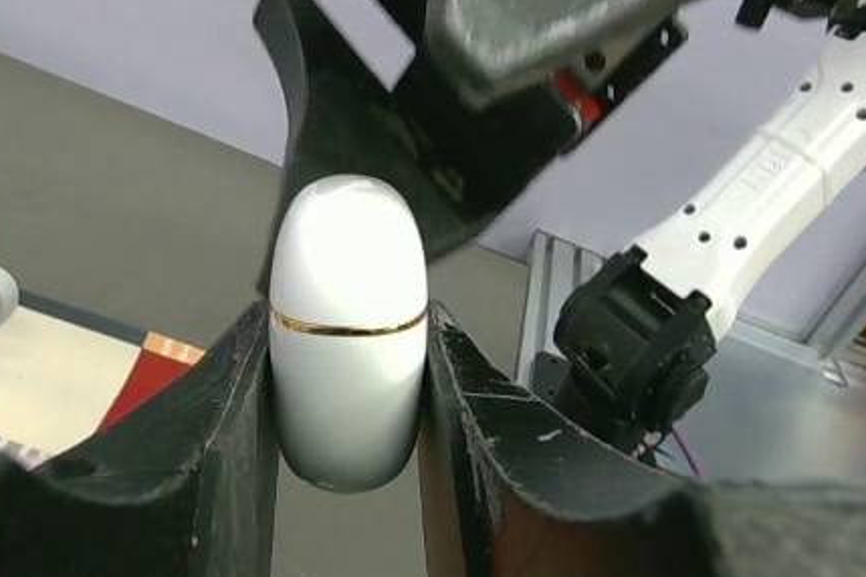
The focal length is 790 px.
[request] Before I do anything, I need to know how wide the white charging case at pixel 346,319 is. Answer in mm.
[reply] 23 mm
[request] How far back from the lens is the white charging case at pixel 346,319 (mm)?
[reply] 109 mm
